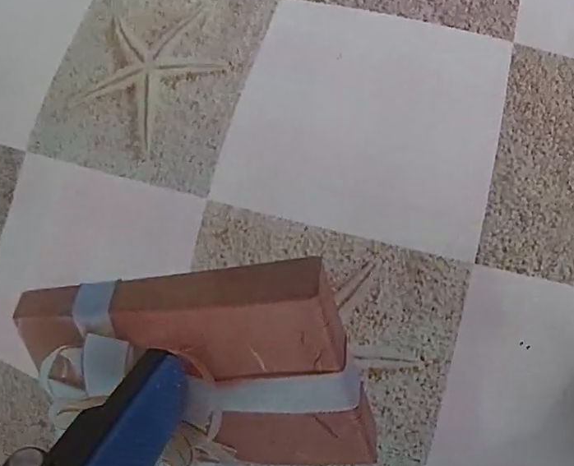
The surface at (509,356) lies at roughly 0.106 metres from the camera.
Along the camera's viewing axis, the surface at (486,450) is 0.104 metres out.
Seen from the camera, the surface at (244,21) lies at a depth of 0.135 metres.
Judging by eye, the surface at (232,84) is 0.132 metres from the camera.
The surface at (483,23) lies at roughly 0.121 metres from the camera.
Between the surface at (185,378) and the surface at (12,32), the one lying at greater depth is the surface at (12,32).
Measured point to point, the surface at (244,21) and the surface at (12,32) are 0.092 metres apart.
